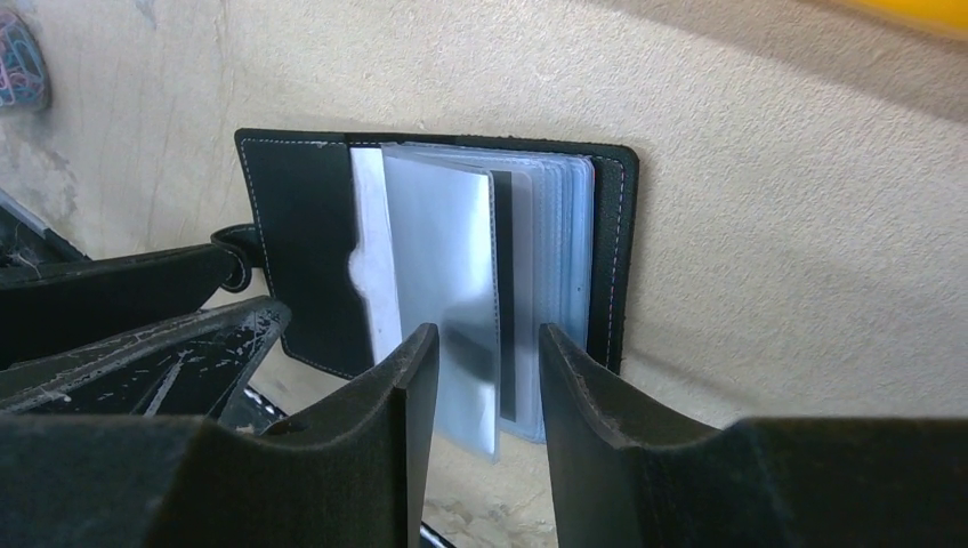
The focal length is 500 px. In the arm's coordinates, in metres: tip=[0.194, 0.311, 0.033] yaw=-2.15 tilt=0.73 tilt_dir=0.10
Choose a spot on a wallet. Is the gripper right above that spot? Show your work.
Wallet: at (452, 231)
Going straight down, the gripper lands at: (494, 327)
Offset right in the picture ≈ -0.014 m
Offset up in the picture ≈ 0.029 m
Picture right, in the arm's axes = (cos(yaw), sin(yaw)) = (cos(-2.15), sin(-2.15)) = (-0.547, -0.837)
Picture up, in the arm's axes = (-sin(yaw), cos(yaw)) = (0.837, -0.547)
Move = offset right × picture right + offset up × picture up = -0.014 × (-0.547, -0.837) + 0.029 × (0.837, -0.547) = (0.032, -0.004) m
Goal = tip + move = (0.194, 0.311) + (0.032, -0.004) = (0.226, 0.307) m
Length of the move = √(0.032² + (-0.004)²) = 0.032 m
Lined up (within 0.02 m)? 0.032 ≥ 0.02, so no
